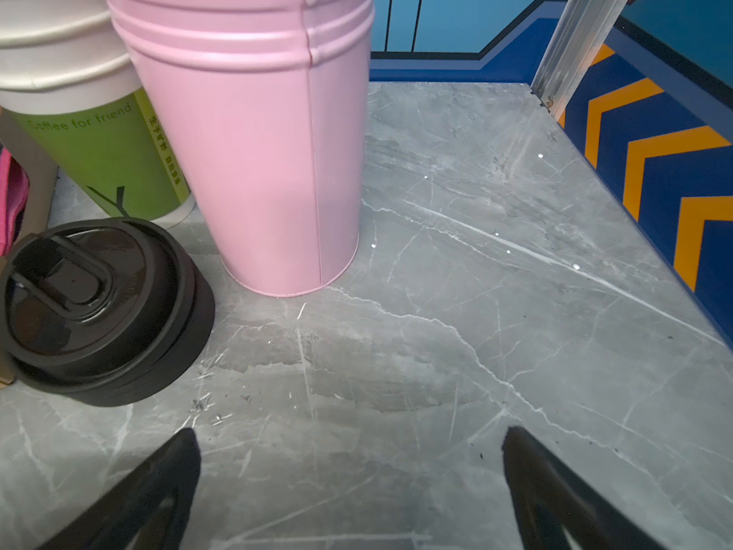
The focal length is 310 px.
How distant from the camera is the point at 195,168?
0.456ft

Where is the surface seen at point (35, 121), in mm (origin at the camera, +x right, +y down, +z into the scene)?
(-169, -73, 147)

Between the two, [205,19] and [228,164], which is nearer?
[205,19]

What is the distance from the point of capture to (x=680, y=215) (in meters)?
0.31

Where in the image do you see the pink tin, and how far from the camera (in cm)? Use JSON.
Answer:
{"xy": [254, 144], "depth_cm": 12.0}

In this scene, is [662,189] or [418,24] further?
[418,24]

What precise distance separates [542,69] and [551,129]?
0.484 feet

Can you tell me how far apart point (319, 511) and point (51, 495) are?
12.7 cm

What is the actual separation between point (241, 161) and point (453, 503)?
7.04 inches

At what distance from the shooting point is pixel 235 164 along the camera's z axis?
129 mm

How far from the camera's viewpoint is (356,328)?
20.0 cm

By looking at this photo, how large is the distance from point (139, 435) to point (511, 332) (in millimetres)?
225

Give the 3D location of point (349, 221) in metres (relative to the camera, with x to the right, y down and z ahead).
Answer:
(-0.011, -0.031, 0.190)

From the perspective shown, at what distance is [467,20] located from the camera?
1.253 feet

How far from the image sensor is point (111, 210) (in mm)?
204

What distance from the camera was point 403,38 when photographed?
389 millimetres

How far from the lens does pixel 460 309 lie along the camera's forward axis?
21.6 centimetres

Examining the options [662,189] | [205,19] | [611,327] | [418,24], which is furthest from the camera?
[418,24]
